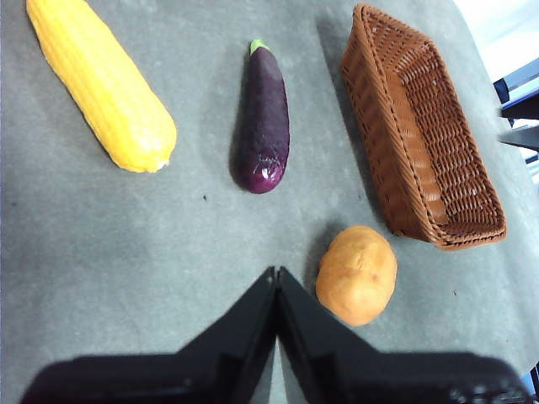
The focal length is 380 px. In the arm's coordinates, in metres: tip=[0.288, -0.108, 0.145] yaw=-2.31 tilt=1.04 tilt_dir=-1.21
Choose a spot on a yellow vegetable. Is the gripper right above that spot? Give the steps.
Yellow vegetable: at (130, 121)
Where the gripper would land: (140, 338)
Gap right in the picture ~ -0.041 m
Gap up in the picture ~ 0.114 m
Picture right, in the arm's axes = (cos(yaw), sin(yaw)) = (cos(-2.31), sin(-2.31)) = (-0.674, -0.739)
Picture up, in the arm's axes = (-sin(yaw), cos(yaw)) = (0.739, -0.674)
Move = gap right * picture right + gap up * picture up = -0.041 * (-0.674, -0.739) + 0.114 * (0.739, -0.674) = (0.112, -0.047) m
New position = tip + move = (0.288, -0.108) + (0.112, -0.047) = (0.400, -0.155) m
Distance to move = sqrt(0.112**2 + (-0.047)**2) = 0.121 m
Lined up (within 0.02 m)? 0.121 >= 0.02, so no
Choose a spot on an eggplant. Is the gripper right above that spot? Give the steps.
Eggplant: at (264, 136)
Where the gripper would land: (140, 338)
Gap right in the picture ~ 0.058 m
Gap up in the picture ~ 0.153 m
Picture right, in the arm's axes = (cos(yaw), sin(yaw)) = (cos(-2.31), sin(-2.31)) = (-0.674, -0.739)
Picture up, in the arm's axes = (-sin(yaw), cos(yaw)) = (0.739, -0.674)
Move = gap right * picture right + gap up * picture up = 0.058 * (-0.674, -0.739) + 0.153 * (0.739, -0.674) = (0.074, -0.146) m
New position = tip + move = (0.288, -0.108) + (0.074, -0.146) = (0.362, -0.254) m
Distance to move = sqrt(0.074**2 + (-0.146)**2) = 0.164 m
Lined up (within 0.02 m)? 0.164 >= 0.02, so no
